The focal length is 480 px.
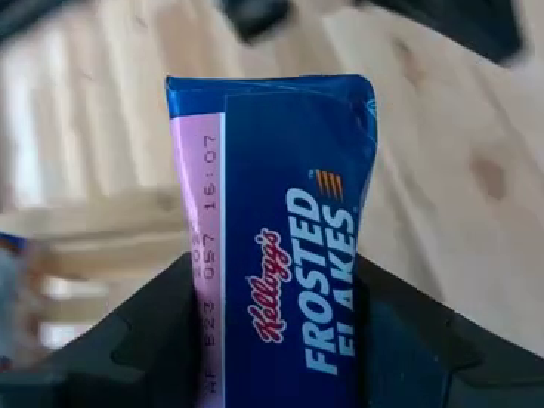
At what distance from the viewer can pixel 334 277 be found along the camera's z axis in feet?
0.279

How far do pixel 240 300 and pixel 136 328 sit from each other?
20mm

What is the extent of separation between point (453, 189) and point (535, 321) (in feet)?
0.331

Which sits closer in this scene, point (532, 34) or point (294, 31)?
point (532, 34)

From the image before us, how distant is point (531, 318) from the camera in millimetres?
323

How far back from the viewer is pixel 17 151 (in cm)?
52.0

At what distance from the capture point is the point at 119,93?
492 mm

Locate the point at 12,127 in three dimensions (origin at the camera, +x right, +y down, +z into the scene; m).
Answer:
(-0.303, -0.089, 0.532)

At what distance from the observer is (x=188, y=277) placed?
8.8 cm

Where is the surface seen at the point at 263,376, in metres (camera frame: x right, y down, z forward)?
(-0.002, 0.029, 0.081)

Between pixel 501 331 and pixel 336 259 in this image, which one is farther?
pixel 501 331

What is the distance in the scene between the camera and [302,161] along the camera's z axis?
85 millimetres

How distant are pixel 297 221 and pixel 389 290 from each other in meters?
0.021

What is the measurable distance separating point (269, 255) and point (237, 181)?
14 millimetres

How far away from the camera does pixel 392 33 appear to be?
1.338 feet

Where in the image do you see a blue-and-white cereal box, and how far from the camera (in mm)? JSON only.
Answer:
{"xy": [281, 249], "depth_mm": 83}

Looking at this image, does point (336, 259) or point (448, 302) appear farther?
point (448, 302)

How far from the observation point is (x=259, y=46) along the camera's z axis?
0.449 metres
